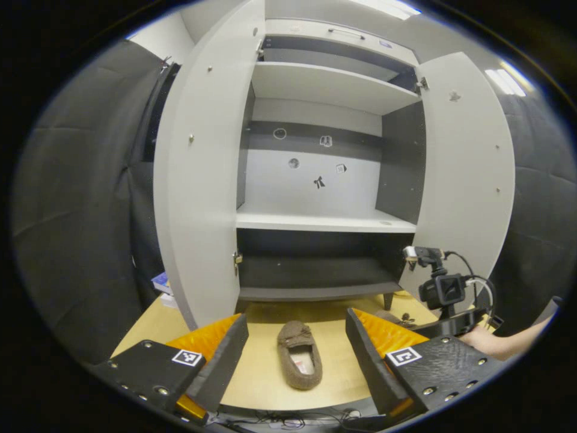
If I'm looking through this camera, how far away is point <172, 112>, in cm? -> 10.6
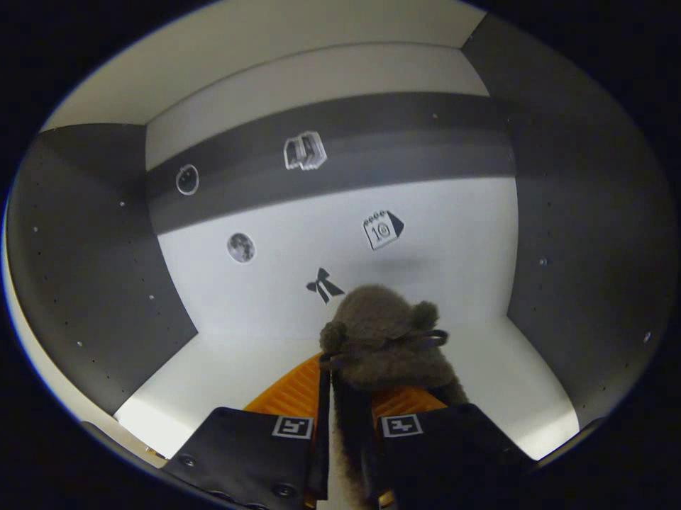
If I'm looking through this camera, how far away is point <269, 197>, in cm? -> 24.1
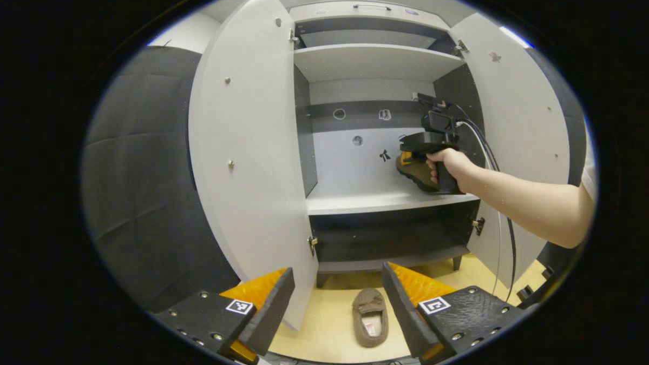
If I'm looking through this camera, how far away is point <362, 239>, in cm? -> 53.9
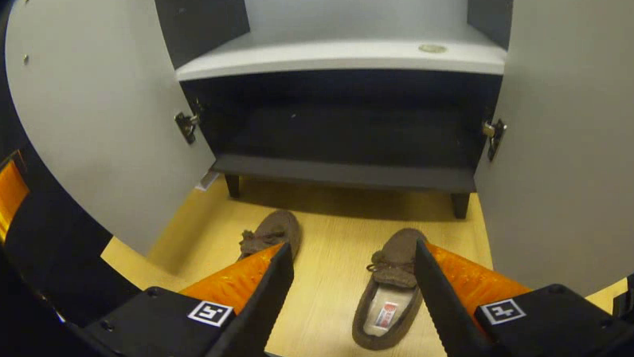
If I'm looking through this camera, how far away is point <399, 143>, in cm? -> 41.2
